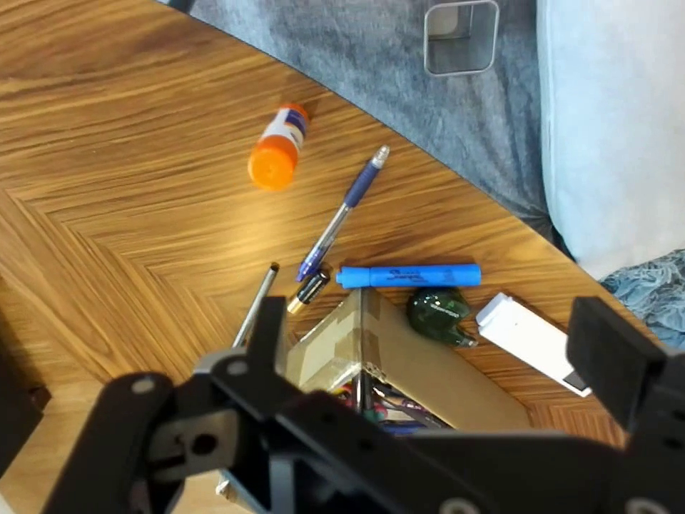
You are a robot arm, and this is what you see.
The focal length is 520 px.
- i need the depth for the blue marker at (408, 276)
Reply in plain English.
- 439 millimeters from the camera.
- Find the orange-capped glue stick and give the pixel.
- (278, 149)
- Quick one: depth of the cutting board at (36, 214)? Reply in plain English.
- I don't see a cutting board.
- Find the purple-blue grip. Give the pixel, then the depth in mm.
- (342, 215), 422 millimeters
- How far off is the spot at pixel (34, 353) from the small black-and-gold cylinder at (309, 290)? Reply in plain English.
- Looks like 1741 millimeters.
- How far from the camera would you say the spot at pixel (0, 44) is? Reply in plain English.
- Depth: 369 millimeters.
